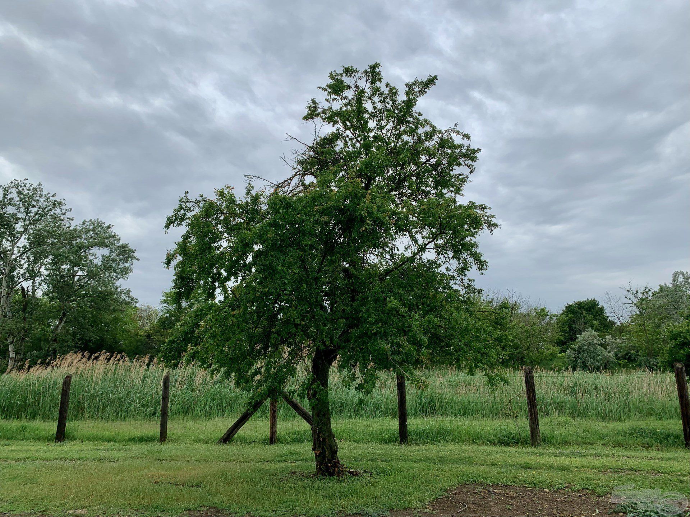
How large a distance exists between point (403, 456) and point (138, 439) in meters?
6.71

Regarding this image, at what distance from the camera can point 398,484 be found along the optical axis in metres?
6.74

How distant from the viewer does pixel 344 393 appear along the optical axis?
47.7 ft

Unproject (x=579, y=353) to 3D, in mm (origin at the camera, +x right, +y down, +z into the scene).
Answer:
(13482, 5486, 26922)

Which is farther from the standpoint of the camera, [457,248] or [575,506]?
[457,248]

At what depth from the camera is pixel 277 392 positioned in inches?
257

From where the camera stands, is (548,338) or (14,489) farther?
(548,338)

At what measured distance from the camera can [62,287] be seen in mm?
35000

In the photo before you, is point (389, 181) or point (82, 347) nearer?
point (389, 181)

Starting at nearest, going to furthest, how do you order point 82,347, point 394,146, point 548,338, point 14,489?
1. point 14,489
2. point 394,146
3. point 548,338
4. point 82,347

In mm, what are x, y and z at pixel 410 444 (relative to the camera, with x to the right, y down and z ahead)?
(1502, 4282, 10781)

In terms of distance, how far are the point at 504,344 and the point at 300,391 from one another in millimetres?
3569

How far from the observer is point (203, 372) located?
1518 cm

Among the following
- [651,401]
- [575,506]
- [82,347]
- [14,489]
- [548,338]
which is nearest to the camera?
[575,506]

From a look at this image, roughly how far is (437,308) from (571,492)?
3.00m

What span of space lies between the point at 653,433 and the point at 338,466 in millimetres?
7759

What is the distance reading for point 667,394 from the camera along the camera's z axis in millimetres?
12938

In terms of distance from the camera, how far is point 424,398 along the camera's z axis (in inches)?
551

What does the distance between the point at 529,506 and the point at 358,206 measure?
14.1 feet

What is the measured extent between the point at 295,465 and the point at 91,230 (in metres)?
34.4

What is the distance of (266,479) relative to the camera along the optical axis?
23.9 ft

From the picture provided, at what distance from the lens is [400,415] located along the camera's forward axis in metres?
11.0

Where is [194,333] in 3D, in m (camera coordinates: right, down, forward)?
(-2.45, 1.22, 7.61)
